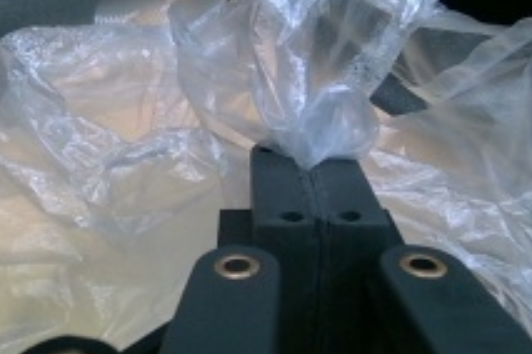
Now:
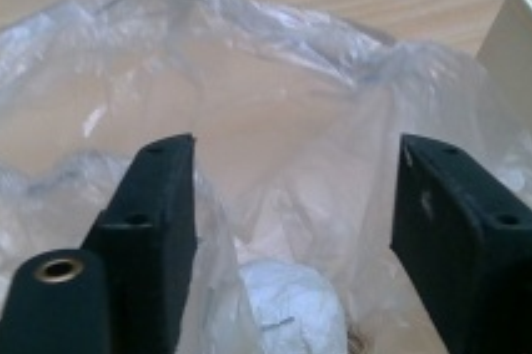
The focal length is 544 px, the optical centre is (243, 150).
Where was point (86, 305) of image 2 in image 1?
on the gripper
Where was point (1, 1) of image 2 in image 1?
out of view
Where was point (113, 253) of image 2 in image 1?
on the gripper
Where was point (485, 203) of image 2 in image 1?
on the gripper
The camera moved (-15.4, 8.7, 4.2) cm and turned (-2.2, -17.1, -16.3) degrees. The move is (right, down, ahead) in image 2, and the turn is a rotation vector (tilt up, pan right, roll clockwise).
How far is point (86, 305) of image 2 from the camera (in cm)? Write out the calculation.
Match in image 1: it moves with the camera, so can't triangulate
Depth by eye ≈ 6.1 cm
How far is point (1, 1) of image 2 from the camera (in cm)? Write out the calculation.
Match in image 1: out of view, so can't triangulate
Depth by eye ≈ 34.8 cm
